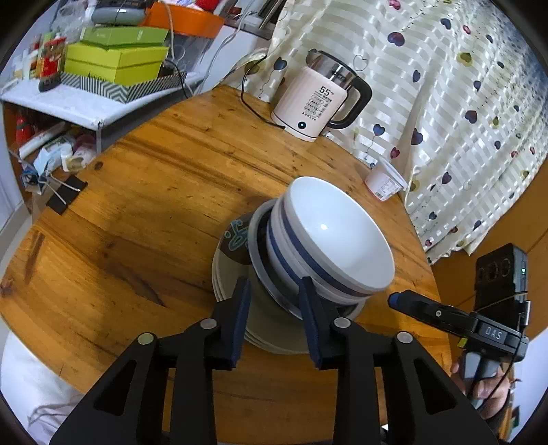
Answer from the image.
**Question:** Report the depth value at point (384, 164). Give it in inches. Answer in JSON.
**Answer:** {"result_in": 19.6}

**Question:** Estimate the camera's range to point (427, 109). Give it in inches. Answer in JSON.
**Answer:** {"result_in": 19.1}

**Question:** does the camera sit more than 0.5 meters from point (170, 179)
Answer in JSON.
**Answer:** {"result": false}

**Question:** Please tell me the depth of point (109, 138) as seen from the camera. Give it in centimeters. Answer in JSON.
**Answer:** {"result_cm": 29.1}

